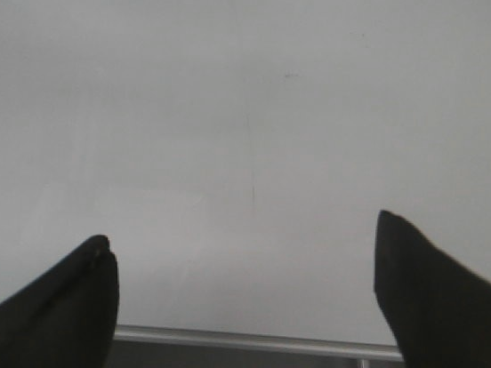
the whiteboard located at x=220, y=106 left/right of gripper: left
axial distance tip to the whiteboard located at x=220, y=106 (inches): 8.0
